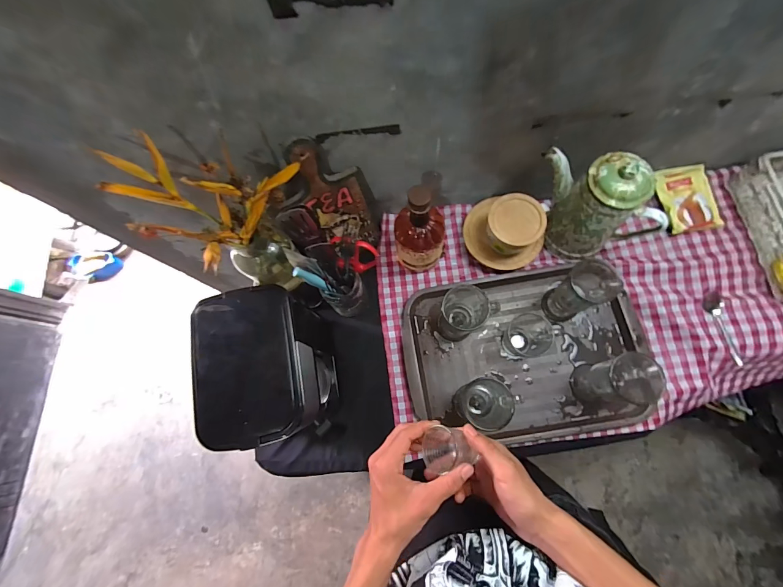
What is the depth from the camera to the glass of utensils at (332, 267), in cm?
57.1
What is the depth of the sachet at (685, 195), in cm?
66.1
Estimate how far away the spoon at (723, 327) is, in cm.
60.9
